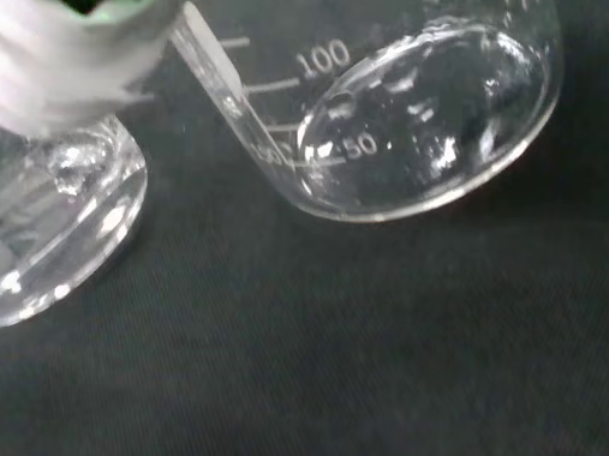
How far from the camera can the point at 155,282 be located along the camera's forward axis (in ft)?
0.516

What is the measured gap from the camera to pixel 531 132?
0.448 feet

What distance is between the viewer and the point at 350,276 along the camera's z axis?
134 millimetres

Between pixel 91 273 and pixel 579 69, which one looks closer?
pixel 579 69

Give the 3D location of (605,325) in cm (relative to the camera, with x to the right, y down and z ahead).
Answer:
(4.3, 1.4, 10.6)

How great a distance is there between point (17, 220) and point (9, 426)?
0.057 m

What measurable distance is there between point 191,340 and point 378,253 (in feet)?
0.130

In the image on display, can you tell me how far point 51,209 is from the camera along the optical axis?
0.182 metres

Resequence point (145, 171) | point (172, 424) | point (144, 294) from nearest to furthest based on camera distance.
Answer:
point (172, 424) → point (144, 294) → point (145, 171)

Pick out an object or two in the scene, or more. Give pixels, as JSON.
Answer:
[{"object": "beaker", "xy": [428, 93]}]

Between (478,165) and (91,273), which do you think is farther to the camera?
(91,273)

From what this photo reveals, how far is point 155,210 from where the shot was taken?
17.6cm

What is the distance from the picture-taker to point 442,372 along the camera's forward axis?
0.366ft

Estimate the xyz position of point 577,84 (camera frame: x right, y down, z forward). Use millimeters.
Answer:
(52, -27, 142)

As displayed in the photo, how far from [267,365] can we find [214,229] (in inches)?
1.69

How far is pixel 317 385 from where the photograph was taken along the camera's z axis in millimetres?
120

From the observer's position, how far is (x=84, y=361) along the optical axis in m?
0.149

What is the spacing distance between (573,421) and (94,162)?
13.3 centimetres
